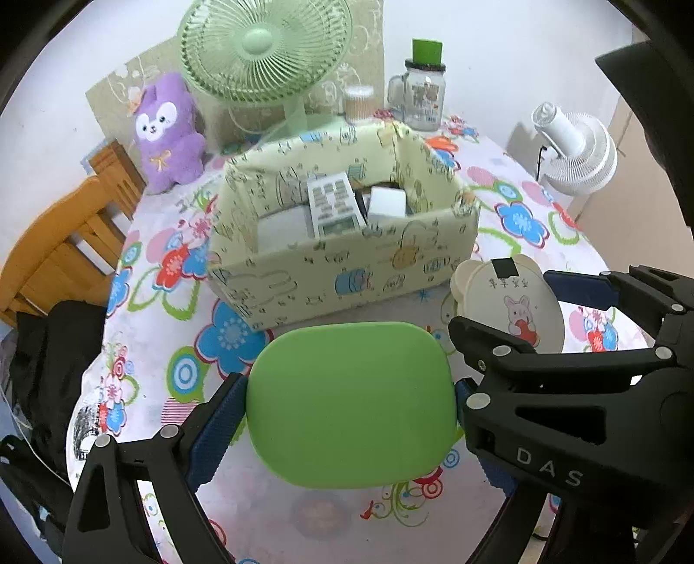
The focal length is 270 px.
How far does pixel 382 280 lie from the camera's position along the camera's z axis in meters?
0.207

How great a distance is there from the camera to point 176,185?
388 millimetres

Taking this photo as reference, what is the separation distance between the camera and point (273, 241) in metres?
0.240

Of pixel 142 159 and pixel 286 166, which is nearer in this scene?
pixel 286 166

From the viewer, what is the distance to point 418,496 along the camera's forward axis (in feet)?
0.530

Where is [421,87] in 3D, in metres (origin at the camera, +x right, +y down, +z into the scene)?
(0.122, -0.366, 0.331)

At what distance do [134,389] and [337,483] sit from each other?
0.863 feet

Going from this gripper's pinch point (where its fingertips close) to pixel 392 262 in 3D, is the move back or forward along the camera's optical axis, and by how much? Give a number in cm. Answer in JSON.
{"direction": "forward", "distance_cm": 5.7}

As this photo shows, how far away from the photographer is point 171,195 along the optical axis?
37.4 cm

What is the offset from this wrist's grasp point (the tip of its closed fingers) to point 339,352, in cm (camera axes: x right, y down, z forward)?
(-0.4, -1.4, -2.0)

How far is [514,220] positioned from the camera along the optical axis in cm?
29.0

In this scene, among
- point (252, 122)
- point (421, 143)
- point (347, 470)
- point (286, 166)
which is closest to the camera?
point (347, 470)

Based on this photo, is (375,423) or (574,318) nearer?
(375,423)

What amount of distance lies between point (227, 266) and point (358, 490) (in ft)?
0.612

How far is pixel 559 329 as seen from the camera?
12.2 centimetres

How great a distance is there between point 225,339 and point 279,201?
15.9cm

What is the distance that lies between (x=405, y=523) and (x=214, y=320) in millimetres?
255

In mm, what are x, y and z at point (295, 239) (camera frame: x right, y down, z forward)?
(-50, -59, 237)

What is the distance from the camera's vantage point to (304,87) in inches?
10.34

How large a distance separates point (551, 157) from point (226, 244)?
31.64 inches

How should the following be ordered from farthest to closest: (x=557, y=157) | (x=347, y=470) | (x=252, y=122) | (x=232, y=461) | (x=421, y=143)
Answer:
1. (x=557, y=157)
2. (x=252, y=122)
3. (x=421, y=143)
4. (x=232, y=461)
5. (x=347, y=470)

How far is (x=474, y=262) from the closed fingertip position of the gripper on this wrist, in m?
0.093

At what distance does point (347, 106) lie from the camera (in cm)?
40.5

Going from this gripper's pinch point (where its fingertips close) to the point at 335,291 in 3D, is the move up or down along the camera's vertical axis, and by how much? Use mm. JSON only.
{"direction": "up", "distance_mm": 44}

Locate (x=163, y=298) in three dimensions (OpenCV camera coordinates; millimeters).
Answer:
(-223, -5, 264)

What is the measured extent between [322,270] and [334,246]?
23mm

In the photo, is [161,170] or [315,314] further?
[161,170]
